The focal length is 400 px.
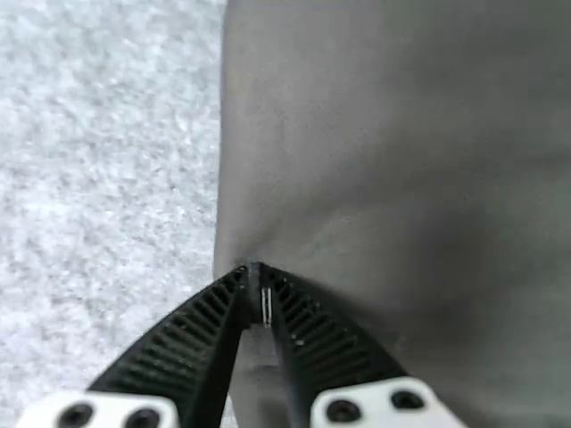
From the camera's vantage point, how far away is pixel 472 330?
0.13m

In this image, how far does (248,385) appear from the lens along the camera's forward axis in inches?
5.31

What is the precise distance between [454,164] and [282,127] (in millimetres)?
50

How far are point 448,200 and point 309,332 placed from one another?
57mm

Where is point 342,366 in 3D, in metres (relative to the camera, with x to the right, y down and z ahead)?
(0.014, 0.033, 0.085)

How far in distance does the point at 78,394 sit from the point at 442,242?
10.1 centimetres

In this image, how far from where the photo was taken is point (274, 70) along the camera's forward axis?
0.11 meters

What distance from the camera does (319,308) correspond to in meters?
0.11

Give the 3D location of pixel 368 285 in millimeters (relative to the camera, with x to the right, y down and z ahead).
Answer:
(29, 24, 127)

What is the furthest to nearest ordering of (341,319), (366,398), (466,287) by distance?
(466,287)
(341,319)
(366,398)

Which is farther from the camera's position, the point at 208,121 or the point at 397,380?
the point at 208,121

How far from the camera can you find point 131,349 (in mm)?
90

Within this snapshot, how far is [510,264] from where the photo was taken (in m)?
0.12

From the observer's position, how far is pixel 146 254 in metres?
0.13

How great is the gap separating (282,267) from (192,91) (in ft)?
0.20

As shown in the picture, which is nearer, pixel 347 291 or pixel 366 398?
pixel 366 398

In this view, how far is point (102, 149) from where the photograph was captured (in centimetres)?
12.1

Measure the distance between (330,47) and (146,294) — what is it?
3.78 inches

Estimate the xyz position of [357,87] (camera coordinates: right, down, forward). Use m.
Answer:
(0.022, -0.033, 0.110)

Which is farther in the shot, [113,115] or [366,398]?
[113,115]

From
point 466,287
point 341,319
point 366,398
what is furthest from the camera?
point 466,287

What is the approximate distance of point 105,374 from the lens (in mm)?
83

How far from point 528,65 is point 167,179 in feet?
0.34
